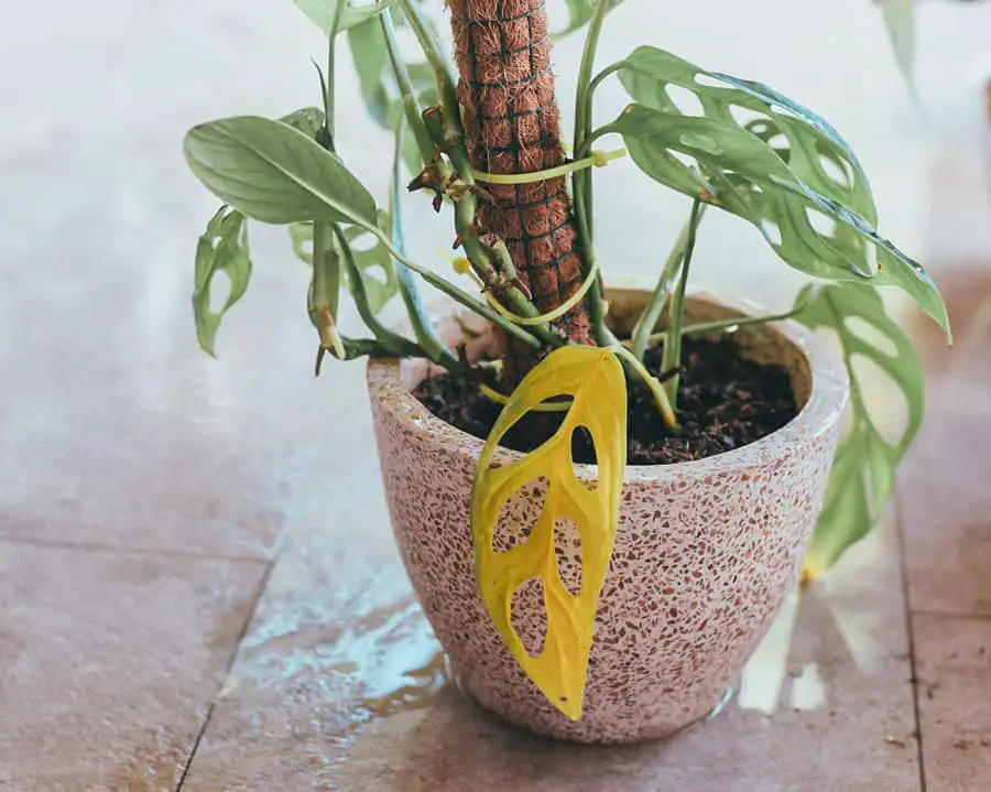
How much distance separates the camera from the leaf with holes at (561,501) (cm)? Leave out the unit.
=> 74.1
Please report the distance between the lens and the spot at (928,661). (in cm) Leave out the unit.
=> 95.3
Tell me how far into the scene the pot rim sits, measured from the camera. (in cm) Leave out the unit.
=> 77.1
